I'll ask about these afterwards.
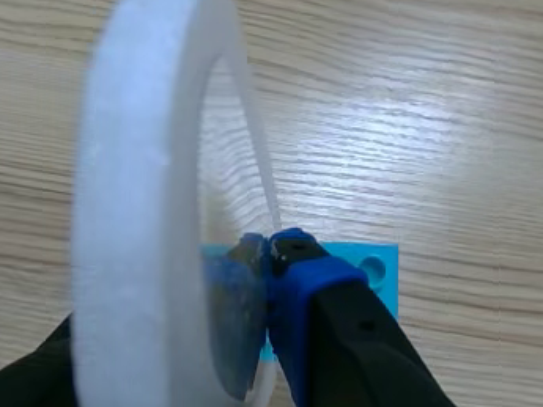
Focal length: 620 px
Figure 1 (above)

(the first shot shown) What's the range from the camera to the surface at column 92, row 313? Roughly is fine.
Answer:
About 6 centimetres.
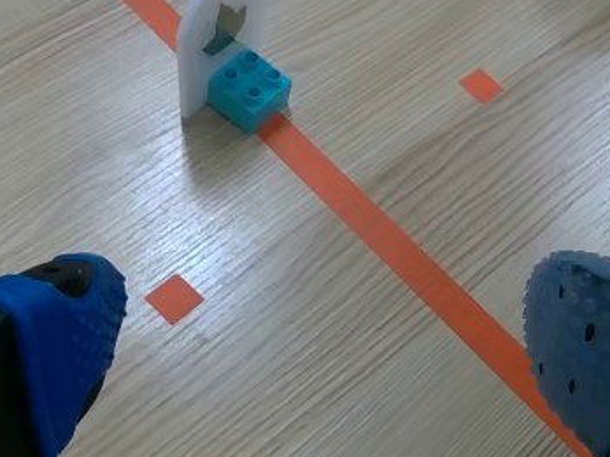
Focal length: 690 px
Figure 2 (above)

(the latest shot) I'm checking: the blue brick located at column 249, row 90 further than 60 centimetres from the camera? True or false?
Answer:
False.
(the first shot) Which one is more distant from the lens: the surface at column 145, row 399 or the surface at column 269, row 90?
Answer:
That would be the surface at column 269, row 90.
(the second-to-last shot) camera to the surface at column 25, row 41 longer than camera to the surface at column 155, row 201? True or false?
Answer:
True.
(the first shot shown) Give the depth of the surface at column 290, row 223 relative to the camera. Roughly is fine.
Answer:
I'd say 25 centimetres.
